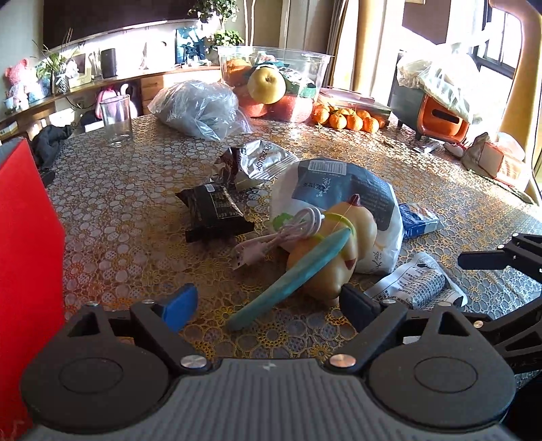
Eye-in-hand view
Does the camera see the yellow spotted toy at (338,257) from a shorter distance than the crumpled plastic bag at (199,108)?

Yep

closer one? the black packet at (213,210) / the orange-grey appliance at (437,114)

That would be the black packet.

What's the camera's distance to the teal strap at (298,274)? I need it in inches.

5.5in.

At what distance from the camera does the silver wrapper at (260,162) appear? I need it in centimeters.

Somewhere near 26.4cm.

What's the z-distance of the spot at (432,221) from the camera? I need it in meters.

0.238m from the camera.

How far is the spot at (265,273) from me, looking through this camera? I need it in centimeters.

19.2cm from the camera.

